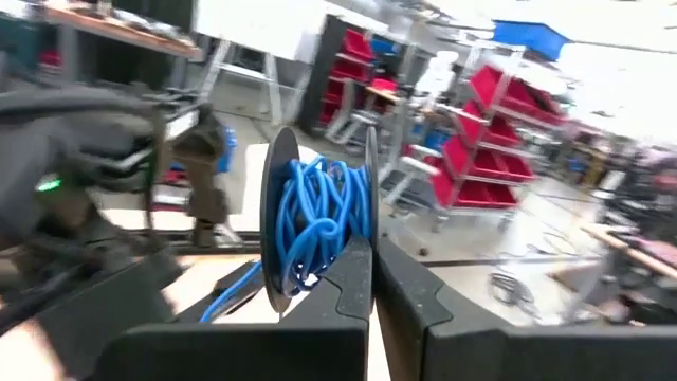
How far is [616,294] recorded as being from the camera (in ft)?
7.374

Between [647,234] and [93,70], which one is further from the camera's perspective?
[93,70]

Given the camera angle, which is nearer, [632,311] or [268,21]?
[632,311]

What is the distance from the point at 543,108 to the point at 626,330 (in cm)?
382.9

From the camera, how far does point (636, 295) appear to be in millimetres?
2157

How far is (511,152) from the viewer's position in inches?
134.77

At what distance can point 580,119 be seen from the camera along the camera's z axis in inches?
188.57

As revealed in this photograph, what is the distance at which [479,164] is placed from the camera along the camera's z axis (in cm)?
327.7

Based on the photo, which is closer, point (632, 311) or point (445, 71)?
point (632, 311)

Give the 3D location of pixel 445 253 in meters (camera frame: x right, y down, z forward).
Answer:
(0.909, 0.524, 2.934)

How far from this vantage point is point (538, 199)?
504.6 cm

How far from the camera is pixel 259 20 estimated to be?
4.458 meters

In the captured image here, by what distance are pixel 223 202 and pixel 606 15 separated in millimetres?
5338

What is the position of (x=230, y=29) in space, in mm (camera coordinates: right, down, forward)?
(-1404, -2085, 4347)

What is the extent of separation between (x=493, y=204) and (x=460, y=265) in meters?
1.026

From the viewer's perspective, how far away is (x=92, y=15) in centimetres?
195.5

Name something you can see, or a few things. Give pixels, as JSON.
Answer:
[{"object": "spool", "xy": [315, 221]}]

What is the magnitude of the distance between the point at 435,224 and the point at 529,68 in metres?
1.701
